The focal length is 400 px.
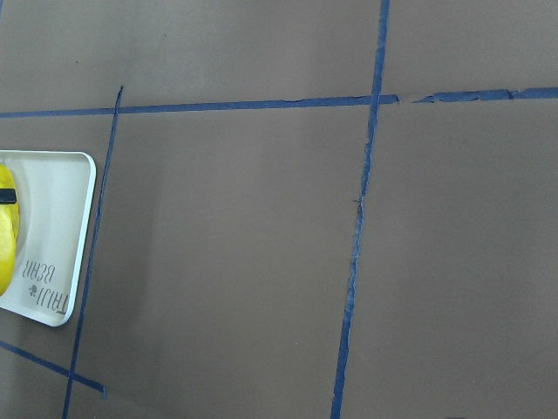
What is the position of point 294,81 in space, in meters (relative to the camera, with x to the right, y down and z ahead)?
(0.017, -0.151, 0.480)

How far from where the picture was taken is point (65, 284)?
2.028ft

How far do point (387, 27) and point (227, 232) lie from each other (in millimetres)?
296

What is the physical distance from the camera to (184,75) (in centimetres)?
56.4

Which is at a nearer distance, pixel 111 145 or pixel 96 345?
pixel 96 345

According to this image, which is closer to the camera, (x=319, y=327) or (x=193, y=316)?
(x=319, y=327)

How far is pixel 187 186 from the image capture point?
1.756 ft

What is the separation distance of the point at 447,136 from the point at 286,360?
11.30 inches

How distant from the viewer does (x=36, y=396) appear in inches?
24.35

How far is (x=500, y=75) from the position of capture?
0.379m

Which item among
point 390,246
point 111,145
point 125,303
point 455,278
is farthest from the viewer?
point 111,145

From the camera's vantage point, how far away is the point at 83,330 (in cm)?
59.0

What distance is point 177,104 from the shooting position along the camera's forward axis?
0.563 meters

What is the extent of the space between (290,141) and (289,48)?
118mm

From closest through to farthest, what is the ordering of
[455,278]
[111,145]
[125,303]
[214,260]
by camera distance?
1. [455,278]
2. [214,260]
3. [125,303]
4. [111,145]

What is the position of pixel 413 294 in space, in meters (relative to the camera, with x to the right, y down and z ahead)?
(0.129, 0.083, 0.389)

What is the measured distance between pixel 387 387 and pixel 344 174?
8.55 inches

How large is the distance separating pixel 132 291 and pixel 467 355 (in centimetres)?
42.1

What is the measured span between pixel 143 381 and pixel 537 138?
52.8cm

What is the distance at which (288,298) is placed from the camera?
44.8cm

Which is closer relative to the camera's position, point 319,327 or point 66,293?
point 319,327

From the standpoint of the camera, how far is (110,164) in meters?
0.610

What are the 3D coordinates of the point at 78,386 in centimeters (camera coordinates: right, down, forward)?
(-29.0, 25.7, 58.0)
